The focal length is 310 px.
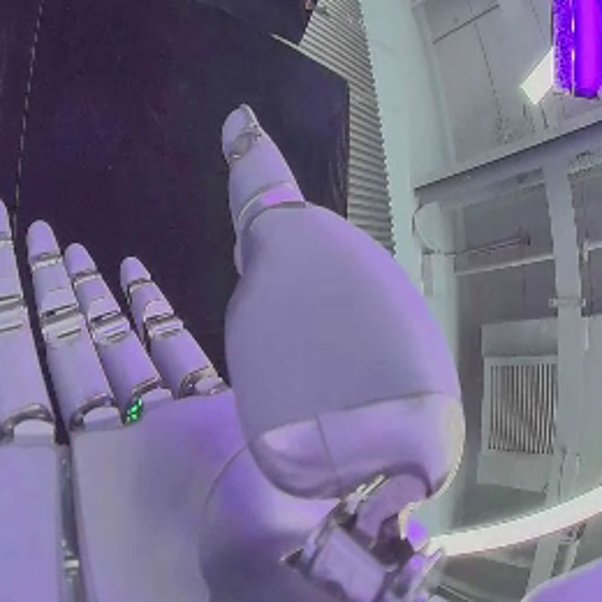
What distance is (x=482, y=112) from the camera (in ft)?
7.308

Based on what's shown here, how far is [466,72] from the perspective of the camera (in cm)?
218.4

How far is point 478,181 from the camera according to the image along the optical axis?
1748mm

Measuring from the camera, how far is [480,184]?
5.742ft

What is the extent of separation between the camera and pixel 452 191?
6.114 ft
